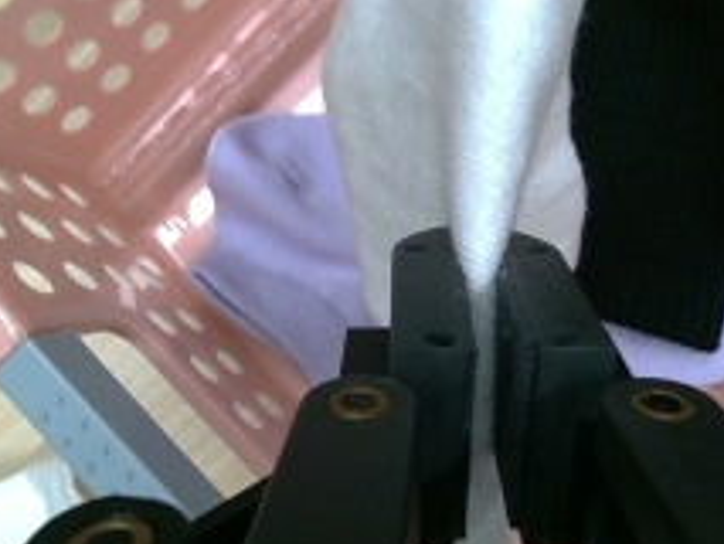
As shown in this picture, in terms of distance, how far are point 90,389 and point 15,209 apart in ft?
0.174

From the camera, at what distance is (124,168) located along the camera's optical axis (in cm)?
21.7

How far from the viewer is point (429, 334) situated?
8.6 centimetres

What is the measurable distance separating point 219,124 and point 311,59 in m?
0.032

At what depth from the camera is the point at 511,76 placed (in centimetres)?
9.6

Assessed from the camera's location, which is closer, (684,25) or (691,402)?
(691,402)

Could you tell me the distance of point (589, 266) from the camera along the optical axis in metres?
0.189

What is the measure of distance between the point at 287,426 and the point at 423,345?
0.107 m

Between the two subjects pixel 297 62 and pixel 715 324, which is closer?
pixel 715 324

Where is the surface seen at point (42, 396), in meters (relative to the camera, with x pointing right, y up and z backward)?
(-0.055, -0.022, -0.132)

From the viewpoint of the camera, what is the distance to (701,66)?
6.98 inches

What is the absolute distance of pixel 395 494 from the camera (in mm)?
63

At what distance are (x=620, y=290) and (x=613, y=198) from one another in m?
0.024

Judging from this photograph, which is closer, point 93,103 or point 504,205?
point 504,205

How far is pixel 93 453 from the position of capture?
5.10 inches

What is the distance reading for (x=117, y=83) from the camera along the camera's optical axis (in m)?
0.200

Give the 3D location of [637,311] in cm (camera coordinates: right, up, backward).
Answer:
(7.2, -1.0, -18.6)
